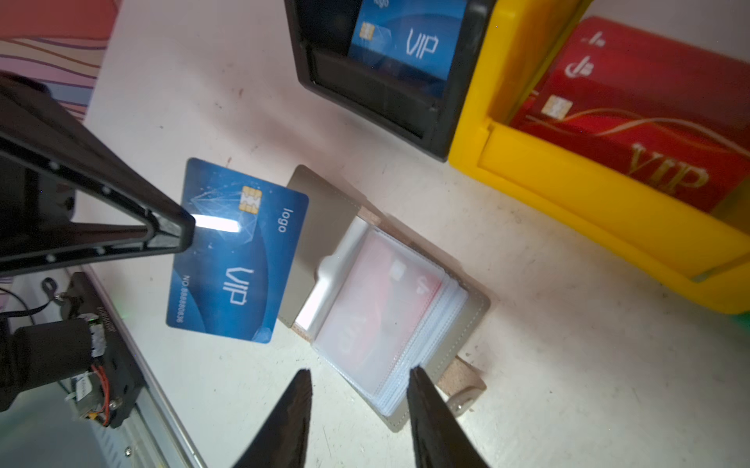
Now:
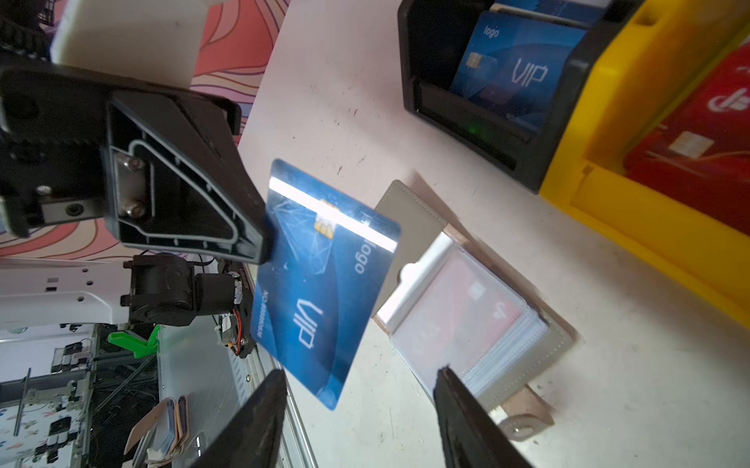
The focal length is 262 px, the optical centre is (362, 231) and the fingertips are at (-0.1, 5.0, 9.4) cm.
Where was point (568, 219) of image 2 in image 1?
[474, 185]
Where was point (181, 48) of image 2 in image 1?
out of view
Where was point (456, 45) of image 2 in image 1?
[347, 15]
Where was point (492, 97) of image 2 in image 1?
[390, 69]
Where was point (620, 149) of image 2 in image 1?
[507, 113]
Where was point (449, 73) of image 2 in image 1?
[343, 43]
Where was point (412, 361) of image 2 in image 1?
[340, 364]
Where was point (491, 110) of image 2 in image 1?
[394, 77]
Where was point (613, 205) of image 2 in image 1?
[515, 161]
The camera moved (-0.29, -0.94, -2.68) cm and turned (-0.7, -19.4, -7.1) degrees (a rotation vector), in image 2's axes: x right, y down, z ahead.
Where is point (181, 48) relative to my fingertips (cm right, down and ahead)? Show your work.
Match in image 1: out of view, so can't triangulate
Estimated depth ~ 12.5 cm
Right of the camera ~ -8.7 cm
Down from the camera ~ -8.2 cm
From the fingertips = (right, down, depth) - fingertips = (-8.7, -8.2, 12.5) - (-0.1, 5.0, 9.4) = (-8.6, -13.2, 3.1) cm
Would the fingertips close on that exact spot? no
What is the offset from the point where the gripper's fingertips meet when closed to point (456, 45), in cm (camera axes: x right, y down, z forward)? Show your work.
Match in image 1: (347, 15)
Lens distortion: small
Without the rotation = (347, 15) rotated by (0.7, 19.4, 7.1) degrees = (468, 2)
Parallax in y = 2 - 45 = -43 px
Pixels from centre = 2 - 231 = -229 px
Depth = (focal length * move down - pixels from centre * move ahead) / parallax = (262 * (-0.94) - (-229) * (-2.68)) / (-43) = (-246.28 - 613.72) / (-43) = -860 / (-43) = 20.0 cm
Right of the camera ~ 7.2 cm
Down from the camera ~ -13.4 cm
From the fingertips = (right, down, depth) - fingertips = (7.2, -13.4, 20.0) - (-0.1, 5.0, 9.4) = (7.3, -18.4, 10.6) cm
Would the fingertips close on that exact spot? no
